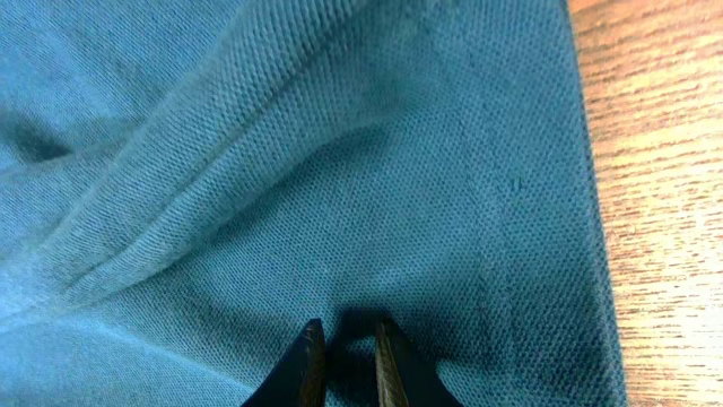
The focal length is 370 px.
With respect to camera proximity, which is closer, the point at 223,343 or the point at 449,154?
the point at 449,154

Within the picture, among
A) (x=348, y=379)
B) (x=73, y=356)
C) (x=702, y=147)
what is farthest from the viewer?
(x=73, y=356)

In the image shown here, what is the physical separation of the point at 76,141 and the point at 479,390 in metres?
0.143

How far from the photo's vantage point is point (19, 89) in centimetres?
11.7

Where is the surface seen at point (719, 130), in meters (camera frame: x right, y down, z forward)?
(0.073, -0.015, 0.074)

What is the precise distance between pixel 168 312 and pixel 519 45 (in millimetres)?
121

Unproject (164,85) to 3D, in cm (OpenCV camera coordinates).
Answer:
(-5.6, -3.4, 10.5)

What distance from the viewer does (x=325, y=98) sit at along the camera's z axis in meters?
0.082

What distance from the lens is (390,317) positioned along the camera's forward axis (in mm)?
96

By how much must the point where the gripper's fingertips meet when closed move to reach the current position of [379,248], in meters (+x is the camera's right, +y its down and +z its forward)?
(0.006, -0.023, 0.001)

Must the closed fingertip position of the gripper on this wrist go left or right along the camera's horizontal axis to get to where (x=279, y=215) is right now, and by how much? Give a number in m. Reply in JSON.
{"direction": "left", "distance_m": 0.021}

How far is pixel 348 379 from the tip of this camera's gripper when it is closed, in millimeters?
15

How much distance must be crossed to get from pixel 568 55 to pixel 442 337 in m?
0.070

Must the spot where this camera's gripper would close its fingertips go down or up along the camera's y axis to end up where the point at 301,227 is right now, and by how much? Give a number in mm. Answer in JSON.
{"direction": "up", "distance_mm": 28}

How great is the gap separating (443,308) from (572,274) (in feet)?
0.101

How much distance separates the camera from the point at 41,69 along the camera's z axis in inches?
4.46

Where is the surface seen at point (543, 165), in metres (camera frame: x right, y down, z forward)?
(0.042, -0.008, 0.083)

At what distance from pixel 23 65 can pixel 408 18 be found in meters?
0.121

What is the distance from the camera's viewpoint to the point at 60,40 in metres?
0.108

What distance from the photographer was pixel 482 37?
0.259 ft

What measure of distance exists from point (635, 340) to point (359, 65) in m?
0.093

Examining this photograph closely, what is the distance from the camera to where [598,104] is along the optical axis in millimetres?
78

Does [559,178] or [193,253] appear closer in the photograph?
[559,178]

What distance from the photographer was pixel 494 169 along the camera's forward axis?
86mm

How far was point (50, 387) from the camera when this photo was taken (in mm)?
142

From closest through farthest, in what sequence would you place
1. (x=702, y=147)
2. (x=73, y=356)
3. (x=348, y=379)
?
(x=702, y=147) → (x=348, y=379) → (x=73, y=356)

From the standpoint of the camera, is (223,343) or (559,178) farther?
(223,343)
